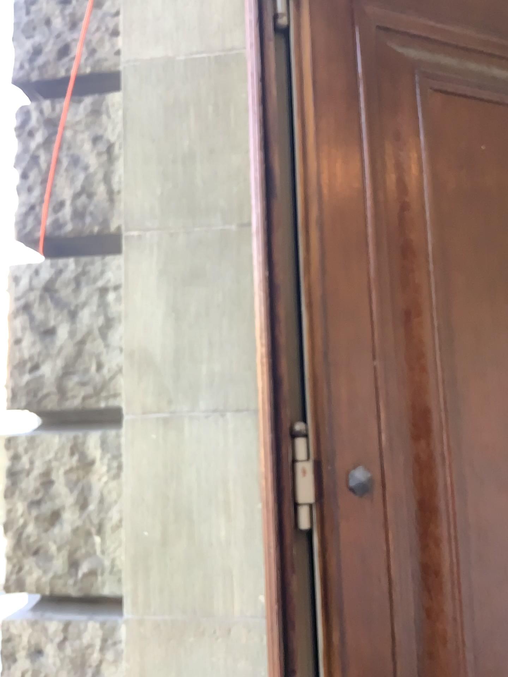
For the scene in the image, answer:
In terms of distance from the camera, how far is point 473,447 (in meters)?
1.41

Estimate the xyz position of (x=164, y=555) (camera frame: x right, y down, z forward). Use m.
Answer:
(-0.23, 0.58, 1.48)

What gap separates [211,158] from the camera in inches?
62.9

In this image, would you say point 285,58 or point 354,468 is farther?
point 285,58

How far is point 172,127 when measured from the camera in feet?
5.32

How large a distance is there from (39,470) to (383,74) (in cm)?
143

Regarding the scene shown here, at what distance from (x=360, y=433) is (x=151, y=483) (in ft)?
1.88

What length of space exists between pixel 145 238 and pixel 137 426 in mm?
512

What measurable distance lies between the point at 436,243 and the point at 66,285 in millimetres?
1041

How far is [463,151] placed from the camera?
1.55m

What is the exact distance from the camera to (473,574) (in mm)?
1380

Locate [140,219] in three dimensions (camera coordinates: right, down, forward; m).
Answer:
(-0.31, -0.31, 1.60)

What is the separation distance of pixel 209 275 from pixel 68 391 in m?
0.53

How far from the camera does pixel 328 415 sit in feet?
4.26

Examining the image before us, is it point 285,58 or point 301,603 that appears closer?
point 301,603

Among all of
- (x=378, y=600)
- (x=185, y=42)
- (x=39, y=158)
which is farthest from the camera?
(x=39, y=158)

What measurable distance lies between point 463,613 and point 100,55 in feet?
5.95

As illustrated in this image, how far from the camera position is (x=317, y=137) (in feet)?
4.57

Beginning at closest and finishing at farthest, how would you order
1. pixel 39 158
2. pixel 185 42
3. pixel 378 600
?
pixel 378 600 < pixel 185 42 < pixel 39 158

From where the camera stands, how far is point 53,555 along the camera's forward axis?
62.8 inches

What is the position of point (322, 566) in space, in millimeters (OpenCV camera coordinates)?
(153, 513, 1255)

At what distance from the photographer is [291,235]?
1.40 meters

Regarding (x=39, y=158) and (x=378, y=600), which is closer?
(x=378, y=600)
